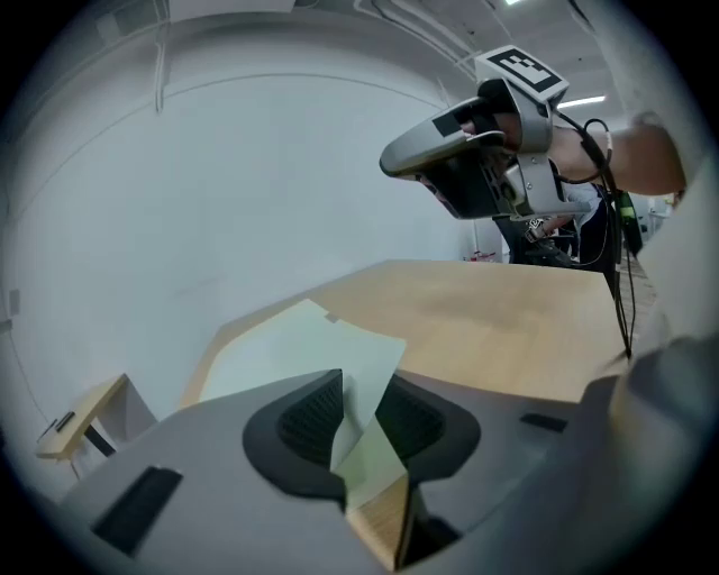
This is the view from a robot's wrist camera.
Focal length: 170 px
Roughly how much farther back than pixel (444, 188) is pixel (467, 235)?
(a) 92.6 centimeters
(b) 148.5 centimeters
(b) 148.5 centimeters
Roughly how much farther back than pixel (255, 298) is pixel (370, 248)?
(a) 17.8 centimeters
(b) 28.4 centimeters
(b) 28.4 centimeters
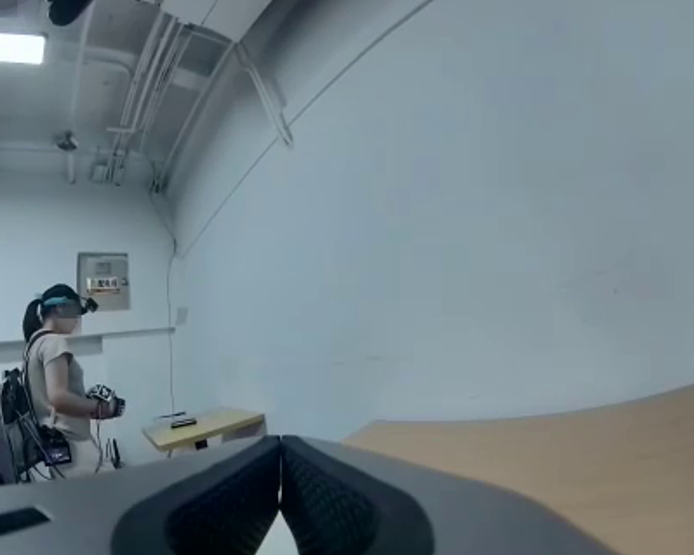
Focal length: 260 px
Roughly how much farther back than the small table near (206, 423) is pixel (223, 380)?
(a) 76.6 centimeters
(b) 25.3 centimeters
(c) 133.2 centimeters
(d) 44.0 centimeters
(d) 44.0 centimeters
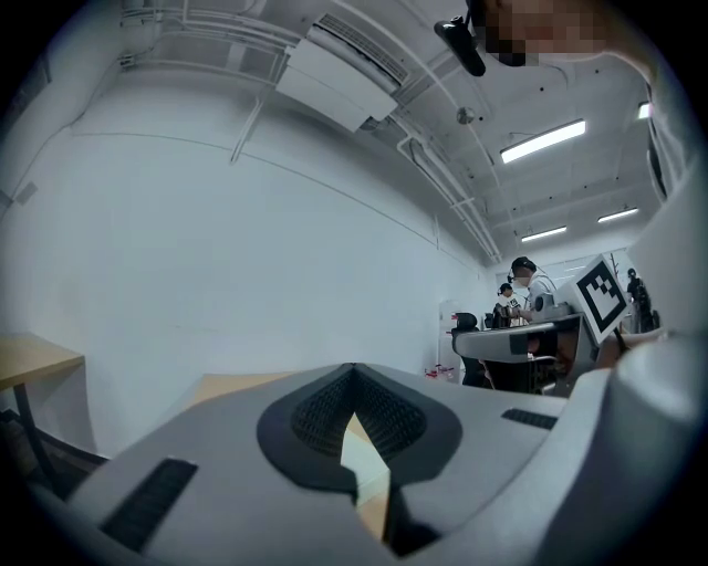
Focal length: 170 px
Roughly how much farther back than pixel (353, 338) is pixel (468, 200)?
(a) 512.0 centimeters
(b) 161.7 centimeters
(c) 287.7 centimeters
(d) 90.8 centimeters
(d) 90.8 centimeters
